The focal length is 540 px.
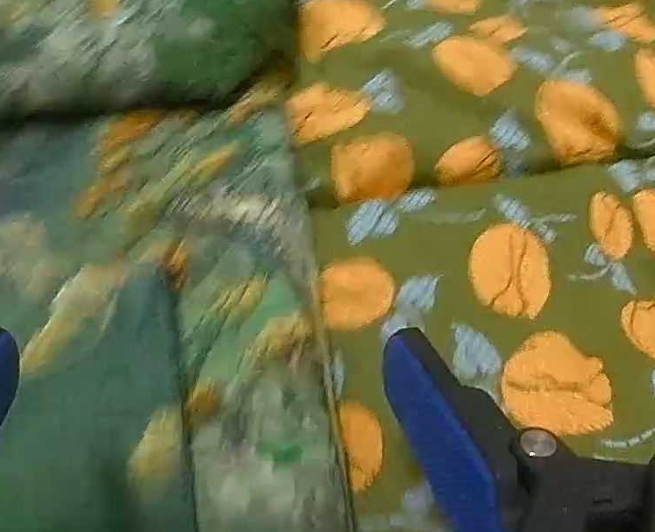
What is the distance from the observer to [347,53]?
0.826 feet

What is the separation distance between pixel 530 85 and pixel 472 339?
5.31 inches

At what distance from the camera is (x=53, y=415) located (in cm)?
14.4

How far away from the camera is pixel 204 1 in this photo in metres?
0.220

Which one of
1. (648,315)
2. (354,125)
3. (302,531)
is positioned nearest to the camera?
(302,531)

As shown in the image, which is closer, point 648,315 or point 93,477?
point 93,477

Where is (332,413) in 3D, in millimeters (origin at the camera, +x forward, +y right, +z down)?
(148, 3, 41)

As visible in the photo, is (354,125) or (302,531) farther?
(354,125)

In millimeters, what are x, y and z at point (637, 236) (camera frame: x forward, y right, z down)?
(203, 134, -7)

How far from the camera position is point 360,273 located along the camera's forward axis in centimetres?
19.1

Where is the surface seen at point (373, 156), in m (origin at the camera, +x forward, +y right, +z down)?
(0.219, 0.020, -0.044)

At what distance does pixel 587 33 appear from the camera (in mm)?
260

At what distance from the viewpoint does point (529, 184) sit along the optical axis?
214 mm

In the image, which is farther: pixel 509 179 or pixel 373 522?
pixel 509 179

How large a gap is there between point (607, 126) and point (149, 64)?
215 millimetres

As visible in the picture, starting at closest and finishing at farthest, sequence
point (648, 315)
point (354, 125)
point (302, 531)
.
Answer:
point (302, 531) < point (648, 315) < point (354, 125)

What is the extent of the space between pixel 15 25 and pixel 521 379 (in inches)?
11.42

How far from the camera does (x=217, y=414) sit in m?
0.144

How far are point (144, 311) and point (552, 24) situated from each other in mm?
258

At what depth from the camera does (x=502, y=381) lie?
17.0cm

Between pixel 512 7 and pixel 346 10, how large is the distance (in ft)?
0.321

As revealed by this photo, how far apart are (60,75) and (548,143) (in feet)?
0.720

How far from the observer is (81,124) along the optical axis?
211 mm
